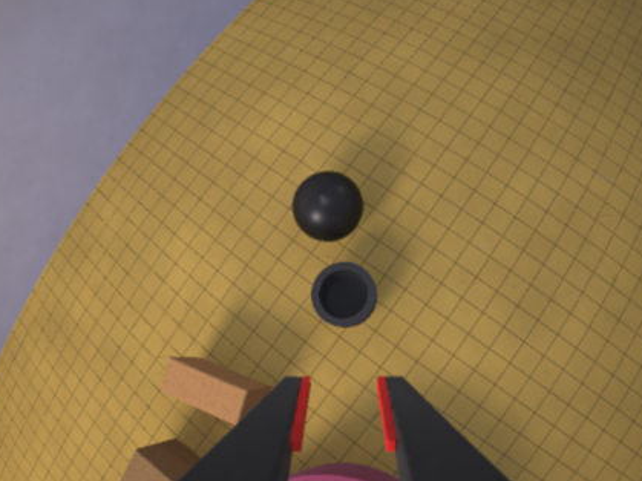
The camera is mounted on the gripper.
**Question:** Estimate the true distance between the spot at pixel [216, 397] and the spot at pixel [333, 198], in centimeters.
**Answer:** 13 cm

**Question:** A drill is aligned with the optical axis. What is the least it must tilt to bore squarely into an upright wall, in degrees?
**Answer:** 70 degrees

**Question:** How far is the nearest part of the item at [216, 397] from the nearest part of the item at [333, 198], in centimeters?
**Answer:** 9 cm

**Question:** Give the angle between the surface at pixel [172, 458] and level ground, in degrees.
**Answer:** 90 degrees

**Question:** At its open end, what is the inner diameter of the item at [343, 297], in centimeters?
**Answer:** 3 cm

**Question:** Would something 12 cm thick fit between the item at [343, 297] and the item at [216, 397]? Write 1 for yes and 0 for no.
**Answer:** 0

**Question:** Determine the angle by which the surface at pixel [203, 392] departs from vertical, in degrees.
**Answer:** 90 degrees

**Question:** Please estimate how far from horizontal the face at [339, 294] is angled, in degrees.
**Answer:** 0 degrees

